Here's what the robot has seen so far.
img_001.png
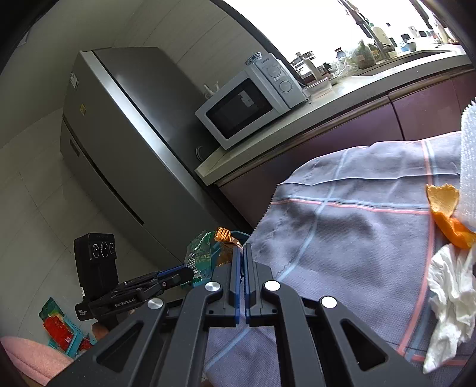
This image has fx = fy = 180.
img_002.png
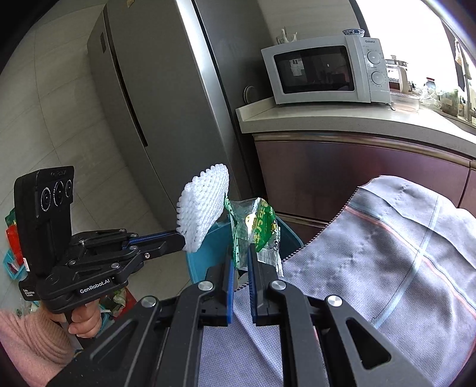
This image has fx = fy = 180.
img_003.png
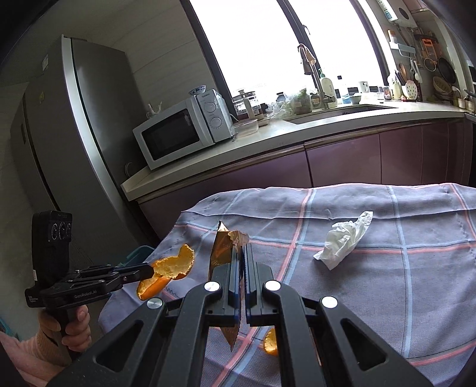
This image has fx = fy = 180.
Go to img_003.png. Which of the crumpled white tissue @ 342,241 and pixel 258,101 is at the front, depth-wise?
the crumpled white tissue @ 342,241
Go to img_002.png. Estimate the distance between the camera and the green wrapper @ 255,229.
13.7 cm
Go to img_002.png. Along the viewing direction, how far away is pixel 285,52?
46.8 cm
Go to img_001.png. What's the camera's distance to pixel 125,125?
57.8 cm
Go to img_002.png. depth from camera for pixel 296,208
65.7 cm
